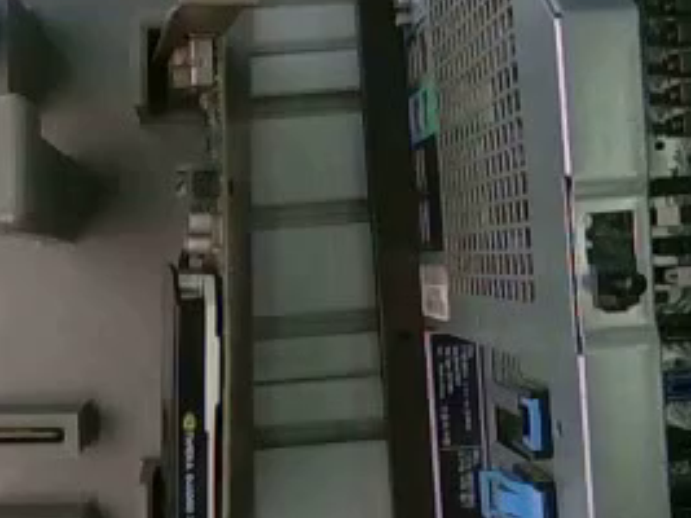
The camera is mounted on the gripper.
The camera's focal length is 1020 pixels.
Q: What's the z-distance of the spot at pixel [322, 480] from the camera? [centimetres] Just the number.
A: 37
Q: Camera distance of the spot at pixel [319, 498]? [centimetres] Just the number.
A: 37
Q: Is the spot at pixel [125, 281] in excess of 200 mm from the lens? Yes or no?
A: yes
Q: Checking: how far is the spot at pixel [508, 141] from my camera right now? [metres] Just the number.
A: 0.25
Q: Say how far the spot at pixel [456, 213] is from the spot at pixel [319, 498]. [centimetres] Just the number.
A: 13
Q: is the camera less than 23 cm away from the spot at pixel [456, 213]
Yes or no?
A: no
